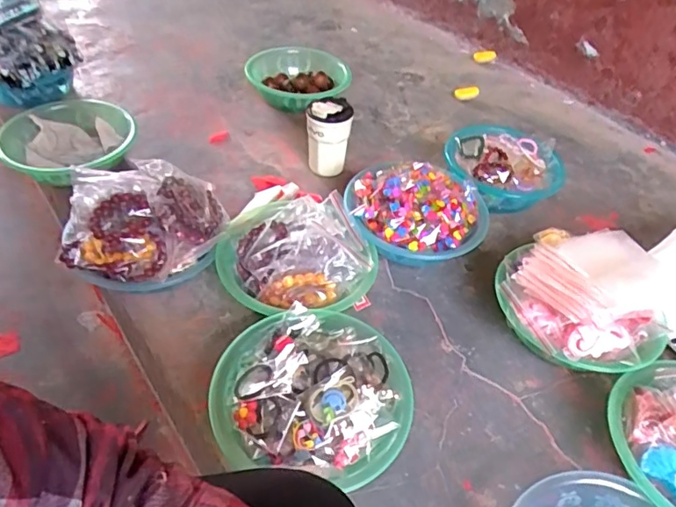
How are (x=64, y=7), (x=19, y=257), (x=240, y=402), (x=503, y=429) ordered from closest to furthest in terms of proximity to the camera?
(x=240, y=402)
(x=503, y=429)
(x=19, y=257)
(x=64, y=7)

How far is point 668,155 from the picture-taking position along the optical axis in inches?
47.66

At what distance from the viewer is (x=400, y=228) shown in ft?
2.711

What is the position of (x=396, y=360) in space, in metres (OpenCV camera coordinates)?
(0.075, 0.137, 0.681)

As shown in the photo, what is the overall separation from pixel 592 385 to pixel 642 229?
41.6 centimetres

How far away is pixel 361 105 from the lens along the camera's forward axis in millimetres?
1226

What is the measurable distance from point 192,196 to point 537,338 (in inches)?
21.43

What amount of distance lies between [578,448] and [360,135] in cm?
74.3

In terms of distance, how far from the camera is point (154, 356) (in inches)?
30.07

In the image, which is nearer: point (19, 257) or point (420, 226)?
point (420, 226)

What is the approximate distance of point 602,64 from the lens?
4.161ft

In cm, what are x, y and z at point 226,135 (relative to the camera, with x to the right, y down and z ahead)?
(-23.2, -24.5, 110.0)

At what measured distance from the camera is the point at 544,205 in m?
1.036

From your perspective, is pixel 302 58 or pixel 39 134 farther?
pixel 302 58

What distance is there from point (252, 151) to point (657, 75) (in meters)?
0.920

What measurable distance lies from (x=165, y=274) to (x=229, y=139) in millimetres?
431

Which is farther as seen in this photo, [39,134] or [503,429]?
[39,134]

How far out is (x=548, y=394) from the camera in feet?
2.436

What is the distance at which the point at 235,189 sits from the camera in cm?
102.0

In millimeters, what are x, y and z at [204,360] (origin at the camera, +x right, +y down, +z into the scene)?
(-183, 148, 731)

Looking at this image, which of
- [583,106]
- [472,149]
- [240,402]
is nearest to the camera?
[240,402]

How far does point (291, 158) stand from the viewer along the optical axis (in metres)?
1.092

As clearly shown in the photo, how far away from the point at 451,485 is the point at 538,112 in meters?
0.937
